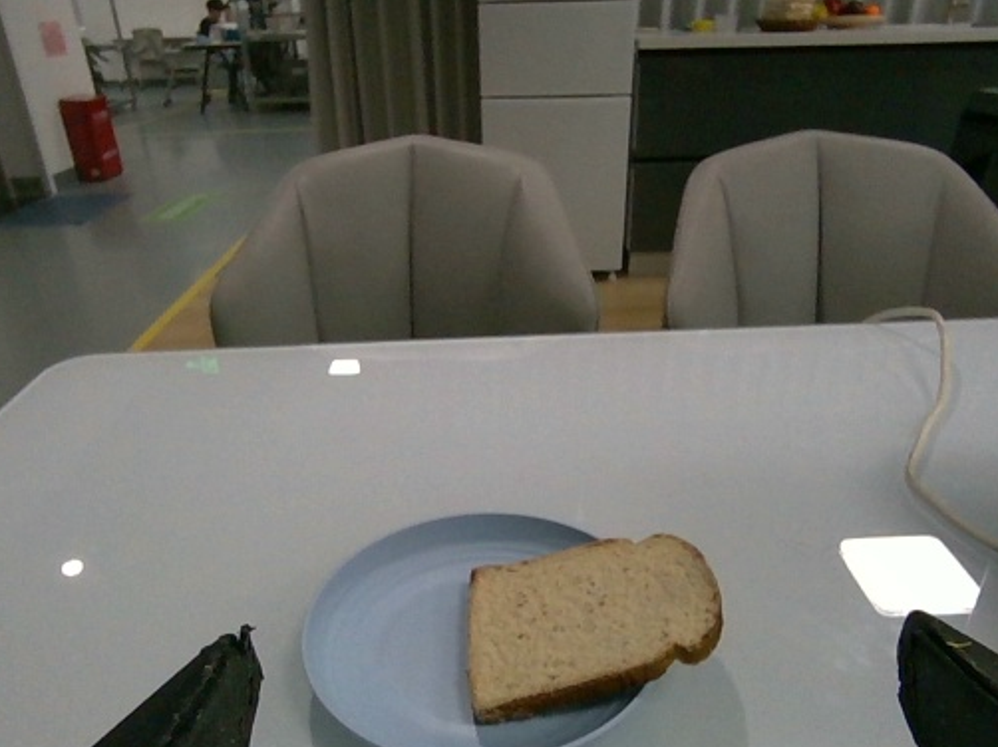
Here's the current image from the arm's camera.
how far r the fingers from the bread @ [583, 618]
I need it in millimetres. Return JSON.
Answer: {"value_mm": 328}
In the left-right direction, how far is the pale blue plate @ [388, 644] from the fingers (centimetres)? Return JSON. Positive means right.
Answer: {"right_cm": -6.2}
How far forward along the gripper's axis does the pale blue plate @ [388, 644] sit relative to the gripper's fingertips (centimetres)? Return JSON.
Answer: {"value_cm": 25.9}
